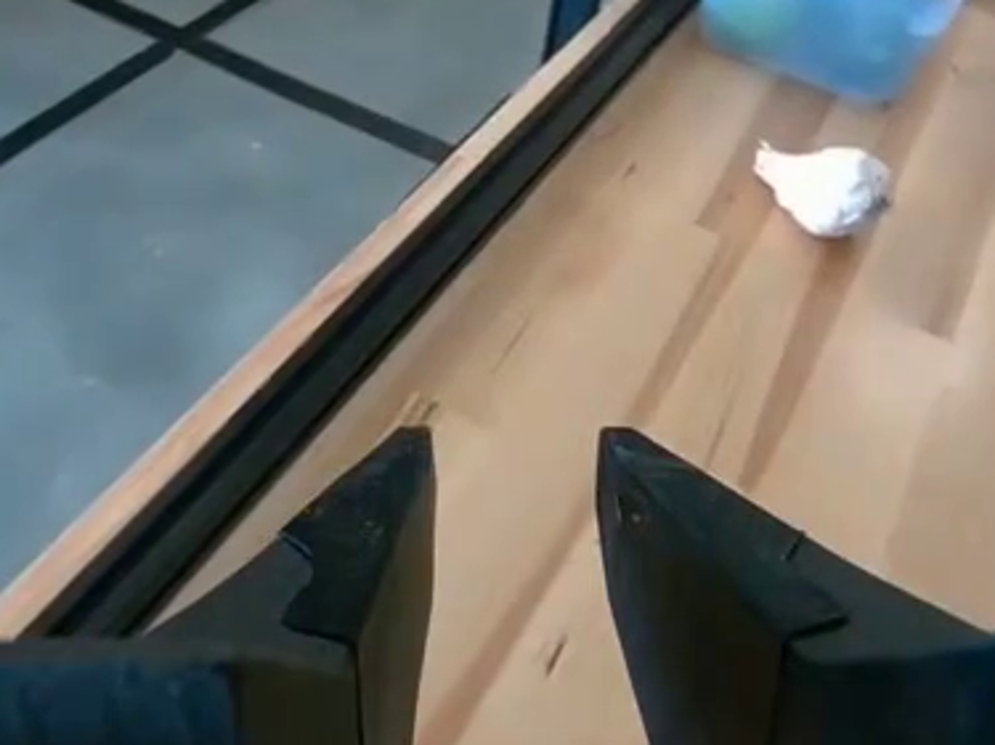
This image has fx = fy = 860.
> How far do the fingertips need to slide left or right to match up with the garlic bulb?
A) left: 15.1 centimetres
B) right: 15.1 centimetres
B
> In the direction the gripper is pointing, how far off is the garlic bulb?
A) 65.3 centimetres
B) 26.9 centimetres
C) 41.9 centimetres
B
